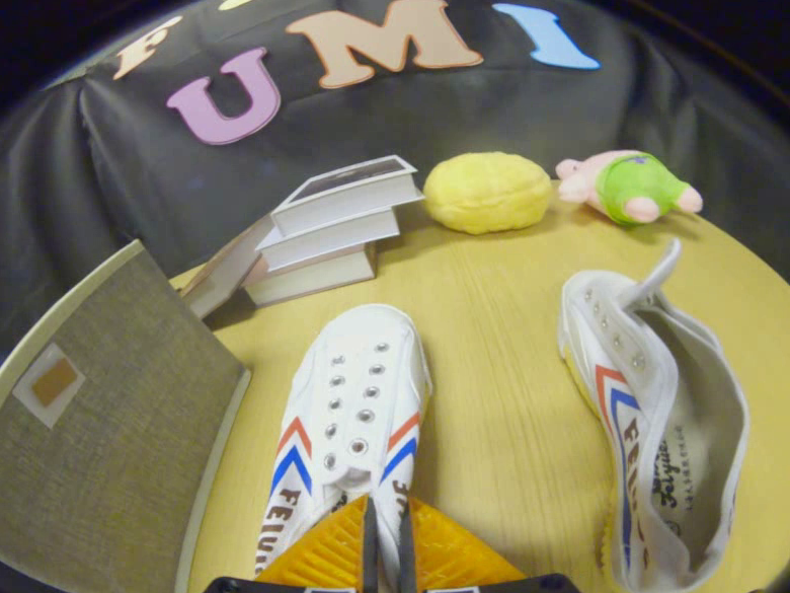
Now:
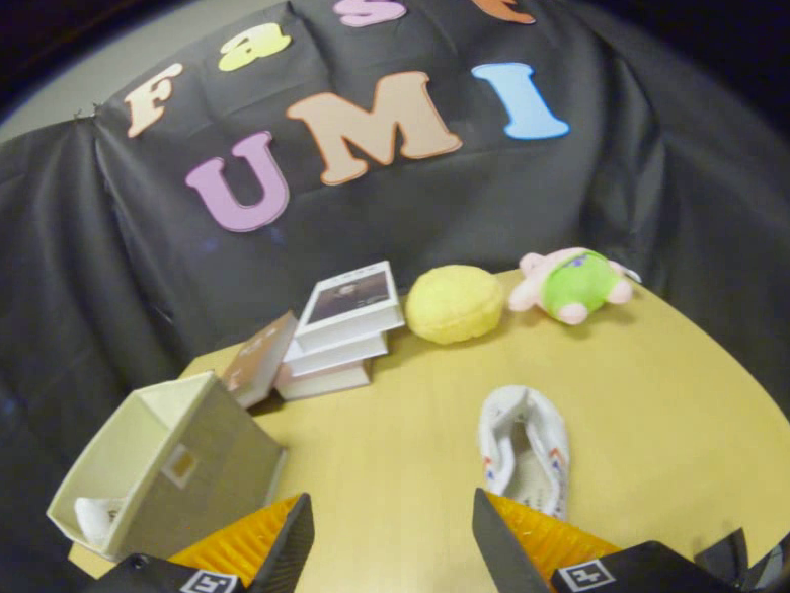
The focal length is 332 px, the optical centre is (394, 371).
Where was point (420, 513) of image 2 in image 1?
[479, 467]
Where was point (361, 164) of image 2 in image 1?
[366, 70]
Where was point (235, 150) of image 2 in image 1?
[224, 68]
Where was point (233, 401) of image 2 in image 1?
[170, 293]
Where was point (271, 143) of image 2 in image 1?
[266, 57]
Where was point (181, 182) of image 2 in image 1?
[162, 106]
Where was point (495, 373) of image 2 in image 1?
[553, 266]
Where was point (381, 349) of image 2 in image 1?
[393, 230]
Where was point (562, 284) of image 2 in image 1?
[625, 177]
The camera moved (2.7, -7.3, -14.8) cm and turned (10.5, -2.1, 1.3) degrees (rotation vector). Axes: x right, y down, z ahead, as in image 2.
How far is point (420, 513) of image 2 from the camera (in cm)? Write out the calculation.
Match in image 1: (479, 467)
Lens distortion: too large to triangulate
Estimated depth ≈ 30.1 cm
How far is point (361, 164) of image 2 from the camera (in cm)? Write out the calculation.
Match in image 1: (366, 70)
Lens distortion: too large to triangulate
Estimated depth ≈ 70.7 cm
